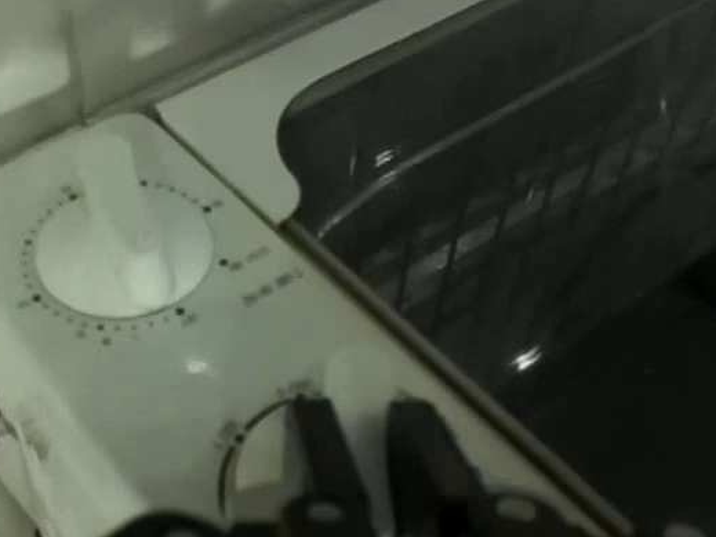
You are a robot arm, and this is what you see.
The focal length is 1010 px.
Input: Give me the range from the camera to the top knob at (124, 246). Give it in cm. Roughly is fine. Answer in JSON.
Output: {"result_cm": 21}
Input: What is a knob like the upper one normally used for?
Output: It is turned to adjust a setting on the appliance.
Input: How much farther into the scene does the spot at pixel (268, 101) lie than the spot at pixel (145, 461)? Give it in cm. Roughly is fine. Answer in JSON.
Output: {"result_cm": 8}
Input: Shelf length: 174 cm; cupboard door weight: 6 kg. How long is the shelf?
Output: The shelf is 174 cm long.
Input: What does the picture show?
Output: A close, dim view of a pale appliance's control panel with round knobs, beside a dark glass window, with dark gripper fingers at the bottom edge.
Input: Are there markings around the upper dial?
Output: Yes, dots and small marks.
